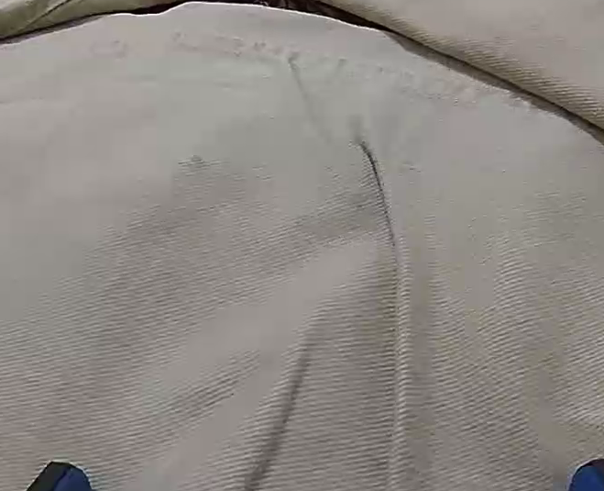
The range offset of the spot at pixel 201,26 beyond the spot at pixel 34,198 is 2.2 inches.
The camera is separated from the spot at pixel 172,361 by 3.8 inches.
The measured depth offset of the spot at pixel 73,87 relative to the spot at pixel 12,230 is 1.9 inches.
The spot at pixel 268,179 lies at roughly 5.2 inches from the camera.
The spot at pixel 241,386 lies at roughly 3.6 inches from the camera.
